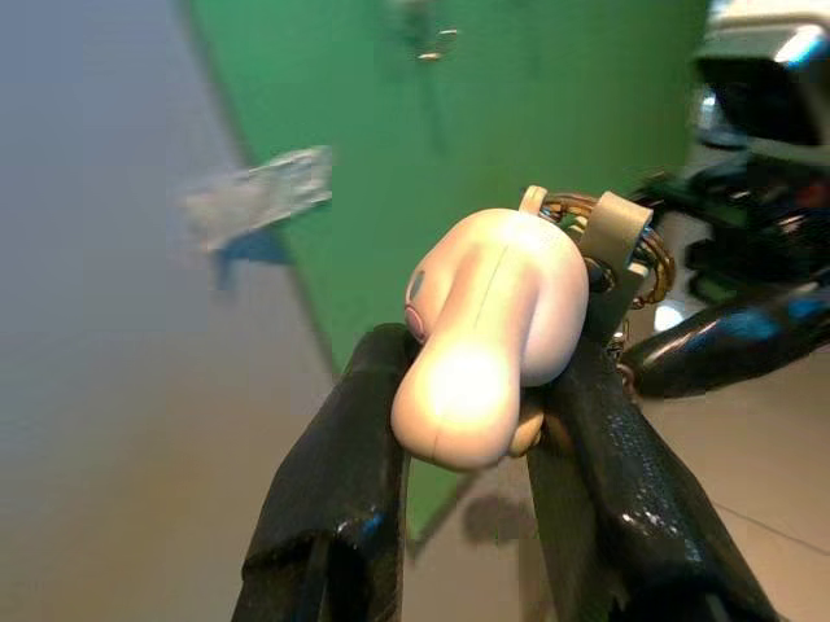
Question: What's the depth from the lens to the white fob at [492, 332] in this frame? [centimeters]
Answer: 6.8

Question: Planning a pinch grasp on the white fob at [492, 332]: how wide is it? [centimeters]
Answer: 2.6

